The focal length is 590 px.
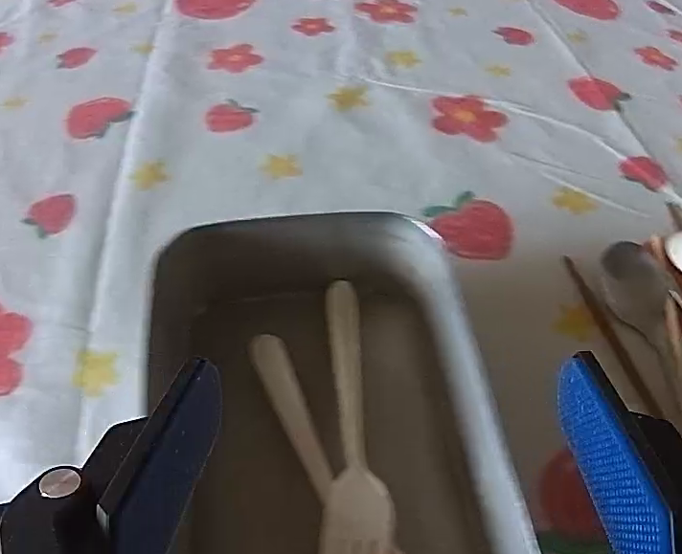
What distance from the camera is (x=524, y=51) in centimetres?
45.9

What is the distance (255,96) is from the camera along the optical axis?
0.403 metres

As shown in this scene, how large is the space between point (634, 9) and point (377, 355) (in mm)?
523

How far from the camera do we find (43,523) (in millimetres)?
69

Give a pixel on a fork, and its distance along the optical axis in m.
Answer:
(357, 505), 0.205 m

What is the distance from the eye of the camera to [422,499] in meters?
0.230

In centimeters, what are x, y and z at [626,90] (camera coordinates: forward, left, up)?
(42.9, -23.6, 15.2)

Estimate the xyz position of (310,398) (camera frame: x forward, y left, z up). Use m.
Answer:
(0.256, 0.014, -0.054)

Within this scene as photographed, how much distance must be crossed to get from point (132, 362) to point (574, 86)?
1.241 ft

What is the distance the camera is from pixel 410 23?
48.1cm

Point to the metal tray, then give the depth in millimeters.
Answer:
(193, 290), 266 millimeters

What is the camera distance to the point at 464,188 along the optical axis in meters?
0.346

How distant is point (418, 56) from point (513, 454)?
324 mm

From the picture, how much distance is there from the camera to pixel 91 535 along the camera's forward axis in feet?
0.242

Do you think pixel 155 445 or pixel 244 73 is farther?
pixel 244 73

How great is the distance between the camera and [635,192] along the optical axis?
349mm

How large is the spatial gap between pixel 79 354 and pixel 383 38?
0.346 metres

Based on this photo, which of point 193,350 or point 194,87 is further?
point 194,87

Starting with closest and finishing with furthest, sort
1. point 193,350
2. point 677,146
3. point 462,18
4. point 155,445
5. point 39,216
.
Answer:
point 155,445, point 193,350, point 39,216, point 677,146, point 462,18
